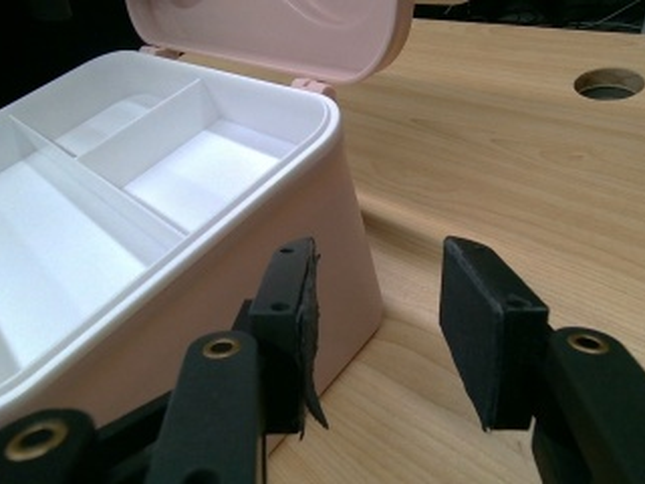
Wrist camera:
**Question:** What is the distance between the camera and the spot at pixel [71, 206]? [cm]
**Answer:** 22.2

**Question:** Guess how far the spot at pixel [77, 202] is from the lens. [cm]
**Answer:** 22.2

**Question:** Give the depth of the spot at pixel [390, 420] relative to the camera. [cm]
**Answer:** 21.0

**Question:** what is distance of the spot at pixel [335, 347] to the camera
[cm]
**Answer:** 22.0

